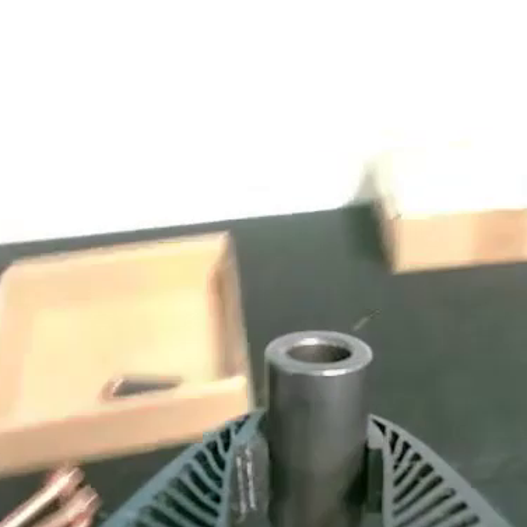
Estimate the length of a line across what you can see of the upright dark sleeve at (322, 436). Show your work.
True size ≈ 2.0 cm
Endpoints: (266, 438), (368, 436)
Apparent size = √((368 − 266)² + (438 − 436)²) = 102 px
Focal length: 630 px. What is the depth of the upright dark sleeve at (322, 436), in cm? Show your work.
Distance = focal length × true size ÷ apparent size = 630 × 2.0 ÷ 102 = 12.4 cm
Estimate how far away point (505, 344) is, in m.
0.430
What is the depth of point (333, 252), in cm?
51.3
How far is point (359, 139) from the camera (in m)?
0.530
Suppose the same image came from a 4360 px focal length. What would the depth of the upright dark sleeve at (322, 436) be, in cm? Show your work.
Distance = focal length × true size ÷ apparent size = 4360 × 2.0 ÷ 102 = 85.5 cm
